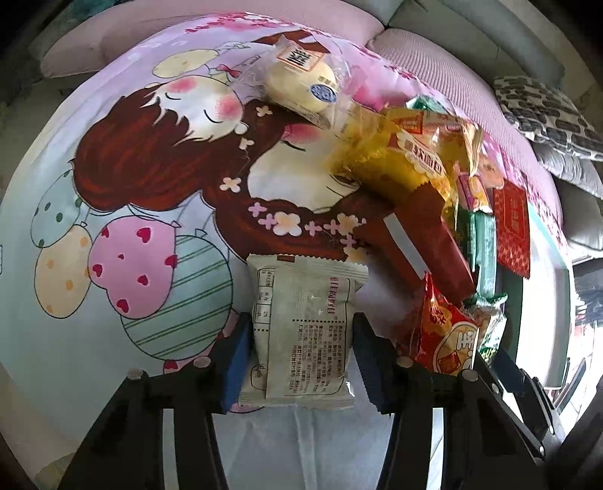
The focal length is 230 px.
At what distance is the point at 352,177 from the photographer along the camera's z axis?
5.98 inches

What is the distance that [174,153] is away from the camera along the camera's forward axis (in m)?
0.13

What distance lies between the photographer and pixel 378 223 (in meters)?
0.13

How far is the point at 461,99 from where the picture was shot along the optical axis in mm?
283

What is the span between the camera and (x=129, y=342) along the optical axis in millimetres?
98

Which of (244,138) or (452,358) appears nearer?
(452,358)

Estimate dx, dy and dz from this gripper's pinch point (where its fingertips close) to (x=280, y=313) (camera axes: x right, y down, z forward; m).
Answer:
(-0.009, -0.009, -0.024)

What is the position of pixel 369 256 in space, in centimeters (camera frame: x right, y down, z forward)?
(4.4, -0.2, 14.5)

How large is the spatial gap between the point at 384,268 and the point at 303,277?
0.06 meters

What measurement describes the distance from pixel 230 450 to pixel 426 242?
165mm

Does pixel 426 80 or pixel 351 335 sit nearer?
pixel 351 335

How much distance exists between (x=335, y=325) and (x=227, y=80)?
0.21m

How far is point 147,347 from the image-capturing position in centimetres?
10.0

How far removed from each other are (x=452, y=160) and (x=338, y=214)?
0.342ft

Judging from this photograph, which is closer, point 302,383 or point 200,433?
point 200,433

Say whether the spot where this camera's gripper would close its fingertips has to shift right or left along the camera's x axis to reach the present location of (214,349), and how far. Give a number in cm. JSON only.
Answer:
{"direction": "left", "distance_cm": 3.5}

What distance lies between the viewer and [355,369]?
0.12m

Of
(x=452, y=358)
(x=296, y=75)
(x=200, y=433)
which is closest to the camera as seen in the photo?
(x=200, y=433)

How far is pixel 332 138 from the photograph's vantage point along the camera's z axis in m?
0.16

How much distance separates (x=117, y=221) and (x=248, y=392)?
0.412 ft

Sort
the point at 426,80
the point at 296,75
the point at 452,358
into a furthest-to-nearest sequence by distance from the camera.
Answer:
the point at 426,80 > the point at 296,75 > the point at 452,358

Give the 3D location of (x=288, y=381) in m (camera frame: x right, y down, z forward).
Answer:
(-0.006, 0.060, 0.102)

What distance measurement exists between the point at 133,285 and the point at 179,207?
53 mm

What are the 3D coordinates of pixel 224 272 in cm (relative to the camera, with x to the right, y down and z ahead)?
(-4.2, 0.7, 12.1)

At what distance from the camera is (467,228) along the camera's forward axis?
0.438ft

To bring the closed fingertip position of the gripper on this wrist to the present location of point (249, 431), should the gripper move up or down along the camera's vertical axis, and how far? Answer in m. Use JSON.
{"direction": "down", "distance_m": 0.062}

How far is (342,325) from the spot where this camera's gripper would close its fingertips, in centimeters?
2.9
